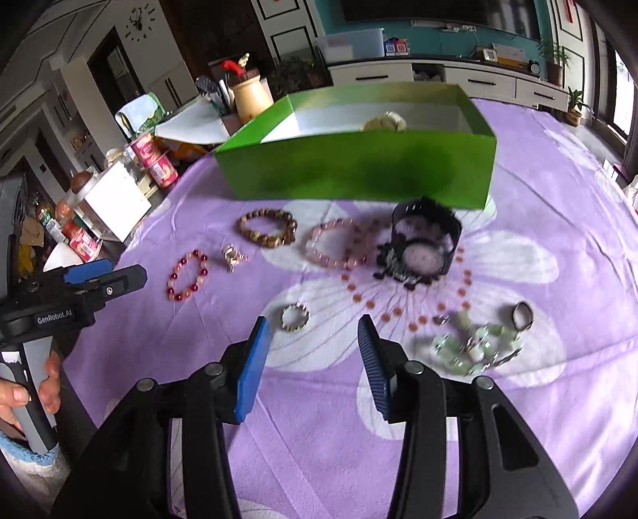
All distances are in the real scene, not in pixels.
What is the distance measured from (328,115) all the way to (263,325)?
1.198ft

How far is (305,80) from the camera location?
61.77 inches

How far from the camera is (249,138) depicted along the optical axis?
285mm

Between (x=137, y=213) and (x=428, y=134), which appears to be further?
(x=137, y=213)

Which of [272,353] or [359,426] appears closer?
[359,426]

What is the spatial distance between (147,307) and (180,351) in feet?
0.28

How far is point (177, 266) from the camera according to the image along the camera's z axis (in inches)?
9.50

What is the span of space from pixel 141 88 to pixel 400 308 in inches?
138.02

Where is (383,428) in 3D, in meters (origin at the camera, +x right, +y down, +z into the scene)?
(0.038, 0.095, 0.111)

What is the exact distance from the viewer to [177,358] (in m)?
0.17

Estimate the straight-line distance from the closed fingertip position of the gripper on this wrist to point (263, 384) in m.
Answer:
0.06

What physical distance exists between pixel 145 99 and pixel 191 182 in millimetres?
391

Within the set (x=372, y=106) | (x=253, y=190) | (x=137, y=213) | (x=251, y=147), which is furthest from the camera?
(x=137, y=213)

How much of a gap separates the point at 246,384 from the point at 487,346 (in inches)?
5.48

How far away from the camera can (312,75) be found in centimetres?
152.9

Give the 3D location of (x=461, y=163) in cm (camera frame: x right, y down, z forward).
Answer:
(11.5, -7.6, 15.8)

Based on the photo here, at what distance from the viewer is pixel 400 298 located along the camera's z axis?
15.9cm

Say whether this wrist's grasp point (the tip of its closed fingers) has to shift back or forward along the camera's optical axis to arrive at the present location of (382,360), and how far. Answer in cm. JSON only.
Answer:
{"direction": "back", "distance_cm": 4.6}

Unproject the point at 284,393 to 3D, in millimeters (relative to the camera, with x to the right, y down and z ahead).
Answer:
(-20, 85, 139)

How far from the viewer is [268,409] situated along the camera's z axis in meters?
0.13

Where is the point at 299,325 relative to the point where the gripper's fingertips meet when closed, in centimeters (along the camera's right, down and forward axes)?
(-1.3, 1.0, 3.8)

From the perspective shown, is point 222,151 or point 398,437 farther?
point 222,151

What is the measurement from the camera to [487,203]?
0.19 metres

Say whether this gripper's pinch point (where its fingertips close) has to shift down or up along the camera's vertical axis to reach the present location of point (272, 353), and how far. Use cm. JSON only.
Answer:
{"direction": "down", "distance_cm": 2.8}

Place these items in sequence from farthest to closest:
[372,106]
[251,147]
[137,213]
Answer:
1. [137,213]
2. [372,106]
3. [251,147]

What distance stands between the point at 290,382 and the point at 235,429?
51mm

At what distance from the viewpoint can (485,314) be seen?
0.13 metres
